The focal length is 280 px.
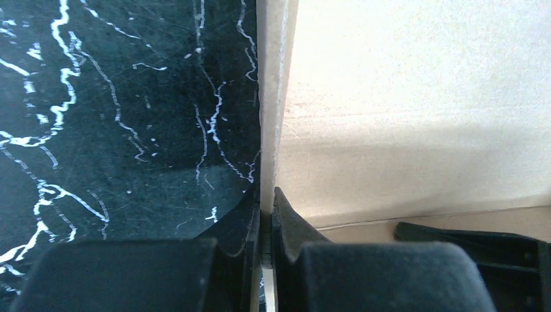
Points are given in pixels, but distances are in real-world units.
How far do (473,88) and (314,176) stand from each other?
0.358 feet

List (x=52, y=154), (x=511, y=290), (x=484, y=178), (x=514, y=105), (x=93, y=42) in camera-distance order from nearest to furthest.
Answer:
(x=93, y=42) → (x=52, y=154) → (x=511, y=290) → (x=514, y=105) → (x=484, y=178)

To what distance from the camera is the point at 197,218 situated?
184 mm

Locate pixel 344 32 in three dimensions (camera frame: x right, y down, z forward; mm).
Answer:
(35, -59, 131)

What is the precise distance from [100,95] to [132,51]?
2.5 cm

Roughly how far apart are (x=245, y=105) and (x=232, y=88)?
0.012 meters

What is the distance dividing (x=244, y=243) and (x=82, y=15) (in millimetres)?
103

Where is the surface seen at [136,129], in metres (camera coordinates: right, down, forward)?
(-0.065, -0.014, 0.136)

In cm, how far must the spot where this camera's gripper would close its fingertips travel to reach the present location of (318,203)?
6.7

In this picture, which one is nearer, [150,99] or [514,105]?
[150,99]

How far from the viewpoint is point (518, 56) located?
0.523 feet

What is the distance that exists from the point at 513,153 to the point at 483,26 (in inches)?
4.46

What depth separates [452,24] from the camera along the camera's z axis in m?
0.140

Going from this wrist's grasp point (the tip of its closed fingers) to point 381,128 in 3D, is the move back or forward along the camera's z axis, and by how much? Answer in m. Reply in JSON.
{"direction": "forward", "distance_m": 0.022}

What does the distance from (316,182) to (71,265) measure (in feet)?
0.544

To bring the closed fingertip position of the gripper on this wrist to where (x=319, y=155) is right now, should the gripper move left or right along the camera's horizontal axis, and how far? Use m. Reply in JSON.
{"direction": "right", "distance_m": 0.033}

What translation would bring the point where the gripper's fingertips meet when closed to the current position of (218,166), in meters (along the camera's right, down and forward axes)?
(-0.028, -0.013, 0.013)

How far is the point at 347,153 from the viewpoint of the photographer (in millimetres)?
179

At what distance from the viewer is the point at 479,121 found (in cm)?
18.3

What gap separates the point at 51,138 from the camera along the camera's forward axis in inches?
5.03

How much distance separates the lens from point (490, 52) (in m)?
0.154

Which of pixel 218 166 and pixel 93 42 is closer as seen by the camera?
pixel 93 42

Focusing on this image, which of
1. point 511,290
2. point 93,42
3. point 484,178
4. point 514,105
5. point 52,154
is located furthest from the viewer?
point 484,178

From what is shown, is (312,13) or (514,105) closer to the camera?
(312,13)

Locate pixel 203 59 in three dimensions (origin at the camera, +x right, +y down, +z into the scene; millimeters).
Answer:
(-30, -44, 124)

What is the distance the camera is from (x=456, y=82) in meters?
0.162

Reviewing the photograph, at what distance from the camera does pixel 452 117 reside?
0.177m
